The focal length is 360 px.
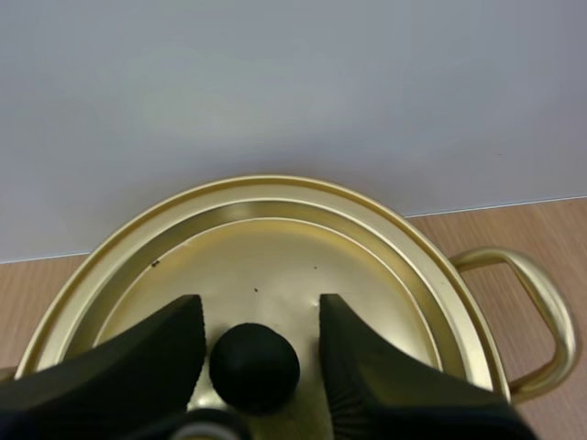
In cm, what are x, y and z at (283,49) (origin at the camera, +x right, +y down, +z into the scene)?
(-0.5, -5.7, 11.8)

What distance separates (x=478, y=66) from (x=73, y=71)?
0.473ft

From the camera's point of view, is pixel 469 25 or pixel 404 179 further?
pixel 404 179

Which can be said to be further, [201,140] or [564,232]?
[564,232]

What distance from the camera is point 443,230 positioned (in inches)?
9.17

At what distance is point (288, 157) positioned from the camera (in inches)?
6.80

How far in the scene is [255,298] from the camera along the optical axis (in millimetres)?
144

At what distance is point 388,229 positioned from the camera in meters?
0.151

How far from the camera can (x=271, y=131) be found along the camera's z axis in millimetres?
154

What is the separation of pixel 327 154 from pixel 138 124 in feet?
0.278

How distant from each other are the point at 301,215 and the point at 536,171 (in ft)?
0.499

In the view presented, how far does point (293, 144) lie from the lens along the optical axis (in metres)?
0.164

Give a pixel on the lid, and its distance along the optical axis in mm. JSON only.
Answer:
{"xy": [276, 248], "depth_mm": 155}

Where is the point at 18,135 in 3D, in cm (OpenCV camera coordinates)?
(-11.1, -3.3, 13.9)

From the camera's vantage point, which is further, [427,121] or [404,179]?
[404,179]

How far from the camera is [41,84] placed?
0.120 metres

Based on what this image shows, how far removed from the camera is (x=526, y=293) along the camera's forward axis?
21.1cm

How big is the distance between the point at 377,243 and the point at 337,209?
2.3 centimetres
